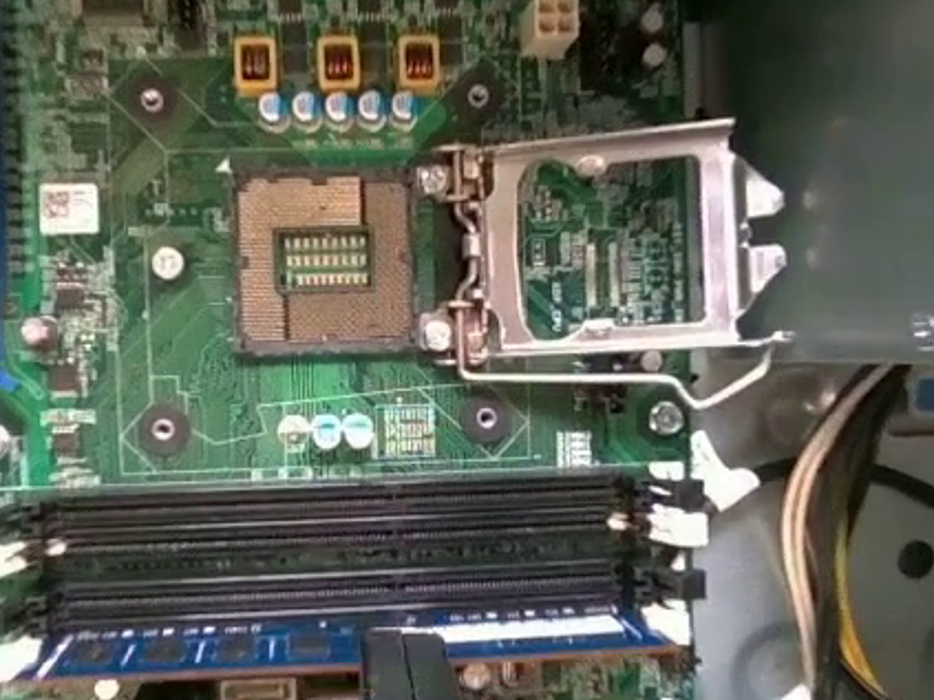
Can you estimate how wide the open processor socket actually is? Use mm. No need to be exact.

About 39 millimetres

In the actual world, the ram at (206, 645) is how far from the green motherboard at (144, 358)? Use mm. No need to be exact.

About 65 millimetres

